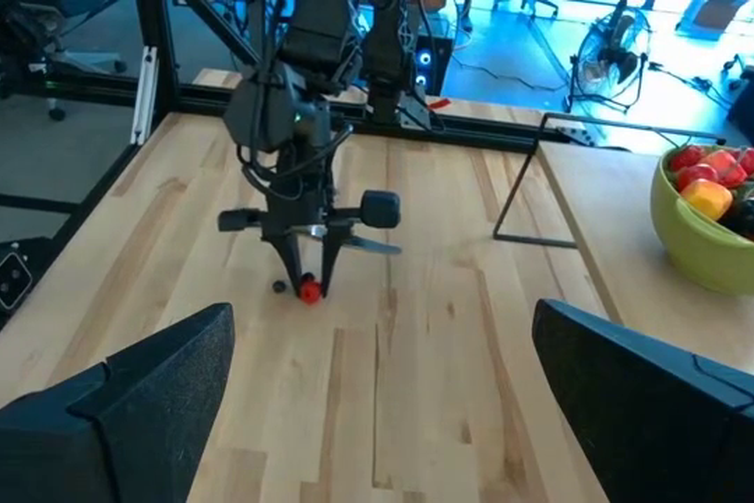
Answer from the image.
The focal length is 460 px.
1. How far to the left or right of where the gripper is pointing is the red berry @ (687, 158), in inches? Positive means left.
-10.2
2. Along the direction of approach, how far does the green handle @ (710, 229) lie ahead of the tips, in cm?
18.6
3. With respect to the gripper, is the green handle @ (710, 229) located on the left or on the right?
right
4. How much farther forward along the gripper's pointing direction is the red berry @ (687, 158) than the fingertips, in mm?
269
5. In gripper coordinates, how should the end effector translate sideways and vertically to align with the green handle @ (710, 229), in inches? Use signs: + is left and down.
-8.9, 1.4
